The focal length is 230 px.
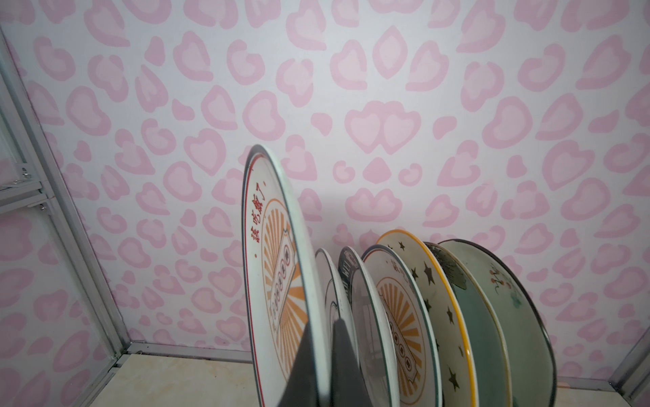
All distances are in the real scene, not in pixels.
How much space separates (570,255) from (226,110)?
0.67 metres

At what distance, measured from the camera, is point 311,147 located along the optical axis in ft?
1.28

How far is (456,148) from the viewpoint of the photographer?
0.38 meters

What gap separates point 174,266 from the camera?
49.2 cm

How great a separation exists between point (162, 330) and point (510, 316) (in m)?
0.71

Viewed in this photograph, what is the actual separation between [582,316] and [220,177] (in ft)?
2.54

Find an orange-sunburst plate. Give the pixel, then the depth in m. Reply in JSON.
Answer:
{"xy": [277, 268], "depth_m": 0.156}

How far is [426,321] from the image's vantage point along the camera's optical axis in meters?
0.19

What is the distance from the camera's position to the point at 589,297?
453mm

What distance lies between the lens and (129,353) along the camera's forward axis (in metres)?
0.57

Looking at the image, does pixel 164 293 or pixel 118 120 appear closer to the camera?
pixel 118 120

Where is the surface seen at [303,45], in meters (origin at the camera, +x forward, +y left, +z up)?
(0.339, 0.029, 0.223)

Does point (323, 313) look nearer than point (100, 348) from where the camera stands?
Yes

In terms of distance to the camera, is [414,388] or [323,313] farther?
[414,388]

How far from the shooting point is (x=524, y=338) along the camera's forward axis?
21.3 cm

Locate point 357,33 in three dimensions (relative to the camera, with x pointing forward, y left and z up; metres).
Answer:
(0.330, -0.051, 0.234)

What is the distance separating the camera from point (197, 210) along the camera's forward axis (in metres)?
0.44

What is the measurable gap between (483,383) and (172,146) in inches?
20.35
